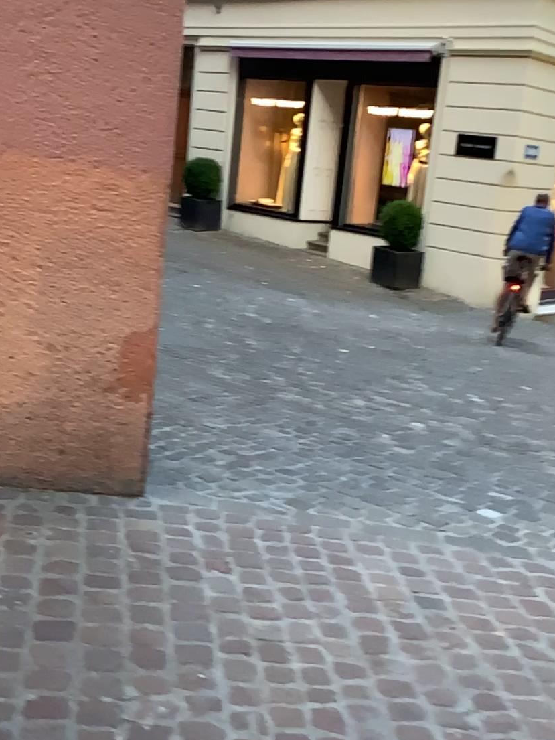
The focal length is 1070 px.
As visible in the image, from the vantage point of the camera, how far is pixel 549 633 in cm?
299

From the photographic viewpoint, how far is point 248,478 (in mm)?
3981

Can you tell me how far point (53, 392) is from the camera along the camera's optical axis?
345 cm

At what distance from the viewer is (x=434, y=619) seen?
2981 millimetres

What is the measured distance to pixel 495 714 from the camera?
2512 millimetres

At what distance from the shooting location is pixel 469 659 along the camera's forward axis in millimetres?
2771

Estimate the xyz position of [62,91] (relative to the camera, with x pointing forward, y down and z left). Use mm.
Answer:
(3250, -848, 653)

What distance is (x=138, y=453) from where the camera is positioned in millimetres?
3623

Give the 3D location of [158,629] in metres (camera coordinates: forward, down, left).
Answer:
(2.66, 0.63, 0.29)

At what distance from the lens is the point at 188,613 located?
277 centimetres

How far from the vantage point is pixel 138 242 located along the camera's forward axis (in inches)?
133
